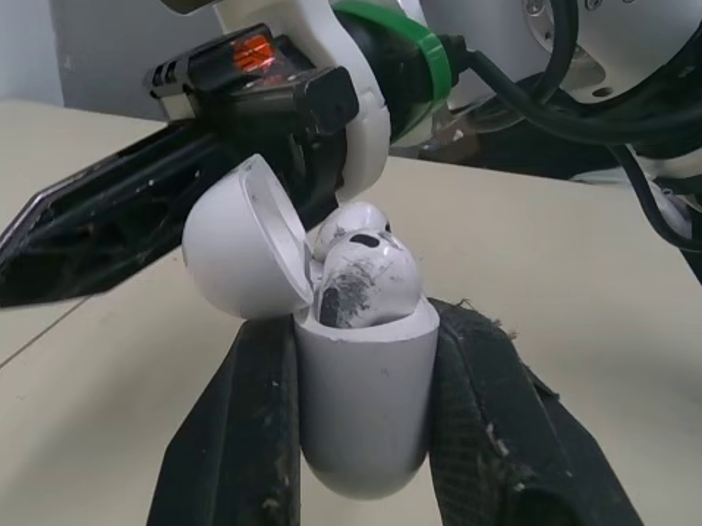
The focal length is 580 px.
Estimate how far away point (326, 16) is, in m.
0.15
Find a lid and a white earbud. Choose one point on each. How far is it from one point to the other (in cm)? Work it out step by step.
Lid: at (246, 252), depth ~ 7.9 cm
White earbud: at (371, 282), depth ~ 7.7 cm
Offset in the image plane ~ 1.7 cm
Depth offset = 7.9 - 7.7 = 0.2 cm
Straight-line distance = sqrt(offset in the image plane**2 + depth offset**2) = sqrt(1.7**2 + 0.2**2) = 1.7 cm
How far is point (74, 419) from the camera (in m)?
0.27
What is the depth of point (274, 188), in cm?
8.9
